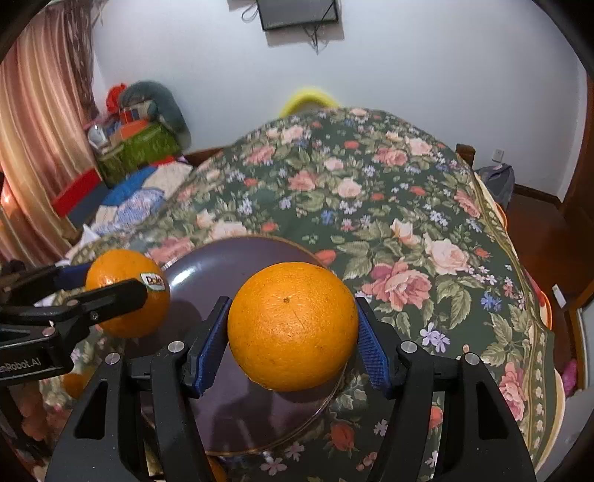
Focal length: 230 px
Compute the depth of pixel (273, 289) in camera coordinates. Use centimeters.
9.6
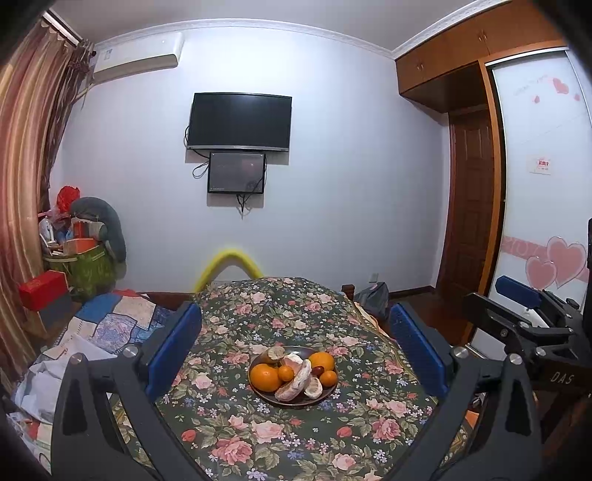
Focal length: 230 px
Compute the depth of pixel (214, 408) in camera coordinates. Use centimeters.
31.7
